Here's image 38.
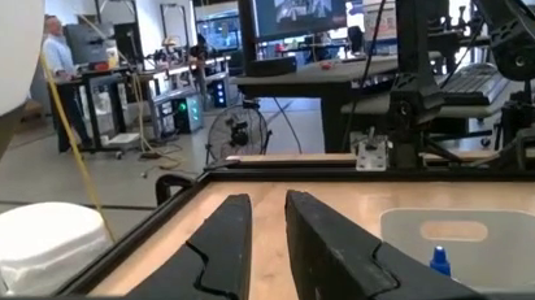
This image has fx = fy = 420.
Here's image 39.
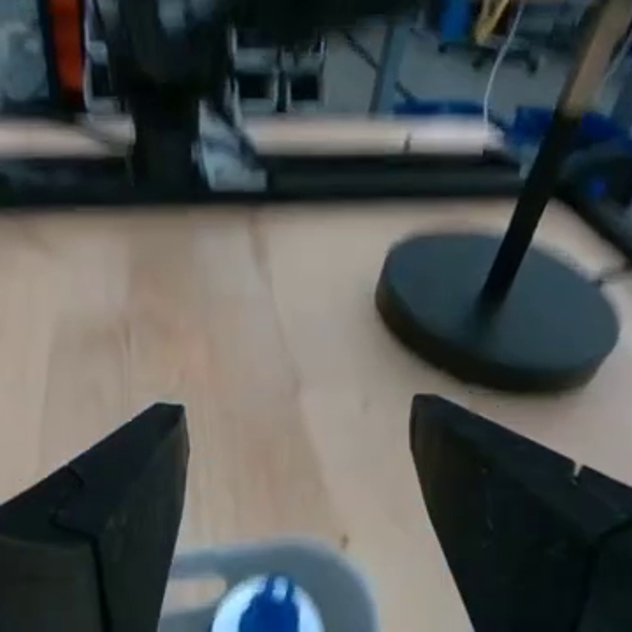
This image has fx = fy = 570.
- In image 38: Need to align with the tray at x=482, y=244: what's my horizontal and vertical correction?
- I'd say 22 cm right and 17 cm down.
